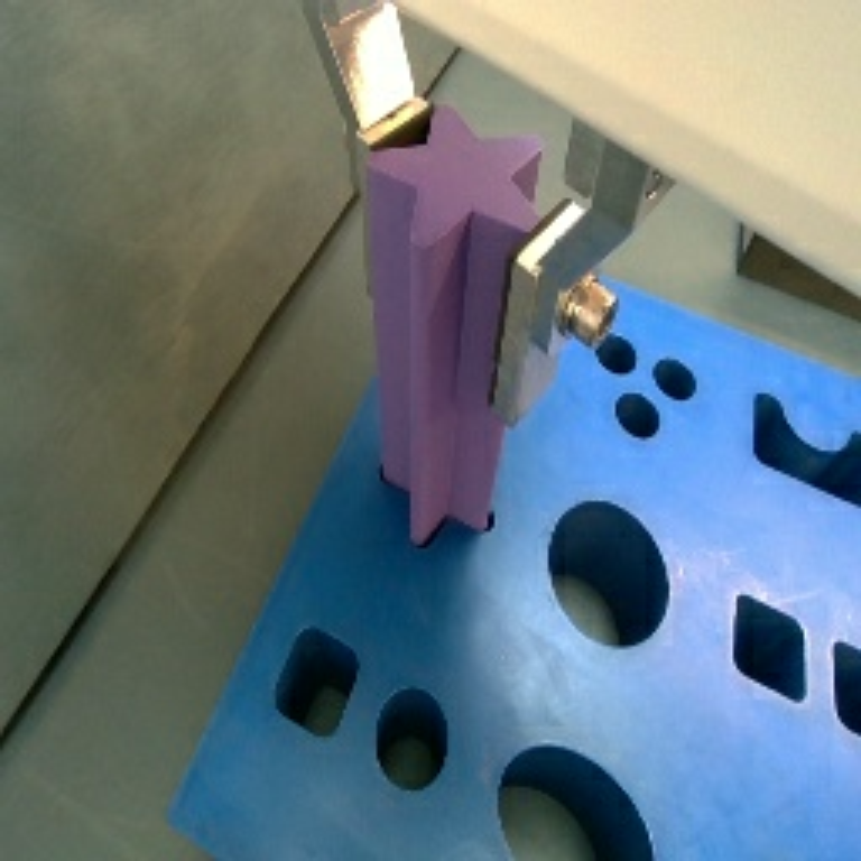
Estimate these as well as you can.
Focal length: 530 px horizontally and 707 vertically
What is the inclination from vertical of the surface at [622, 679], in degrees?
88
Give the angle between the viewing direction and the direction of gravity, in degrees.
37
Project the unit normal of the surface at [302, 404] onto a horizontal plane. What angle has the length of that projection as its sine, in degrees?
0
